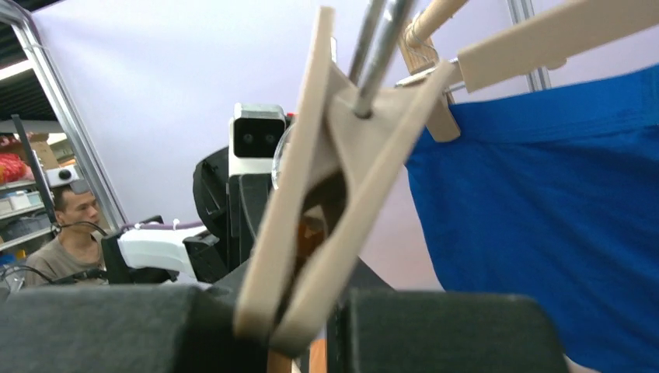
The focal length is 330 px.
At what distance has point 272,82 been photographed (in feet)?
2.45

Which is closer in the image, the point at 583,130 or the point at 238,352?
the point at 238,352

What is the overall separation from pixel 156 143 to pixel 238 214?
619 mm

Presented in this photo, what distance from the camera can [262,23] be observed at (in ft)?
2.38

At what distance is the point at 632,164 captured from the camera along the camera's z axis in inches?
6.64

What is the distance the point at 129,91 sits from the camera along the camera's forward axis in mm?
758

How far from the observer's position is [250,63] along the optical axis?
74.1 cm

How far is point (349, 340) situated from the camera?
0.03 m

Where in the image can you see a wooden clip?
[326,194]

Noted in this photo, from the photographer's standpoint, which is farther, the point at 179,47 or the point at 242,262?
the point at 179,47

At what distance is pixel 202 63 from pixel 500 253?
0.72m

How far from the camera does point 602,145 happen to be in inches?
6.83

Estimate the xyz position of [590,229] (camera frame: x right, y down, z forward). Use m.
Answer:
(0.158, 0.027, 0.198)

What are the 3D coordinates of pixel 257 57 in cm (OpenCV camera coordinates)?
(-15.3, -28.3, 73.8)

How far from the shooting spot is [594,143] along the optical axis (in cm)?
17.6

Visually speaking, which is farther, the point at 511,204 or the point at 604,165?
the point at 511,204

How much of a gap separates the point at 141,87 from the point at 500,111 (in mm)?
783

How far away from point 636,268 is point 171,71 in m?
0.83
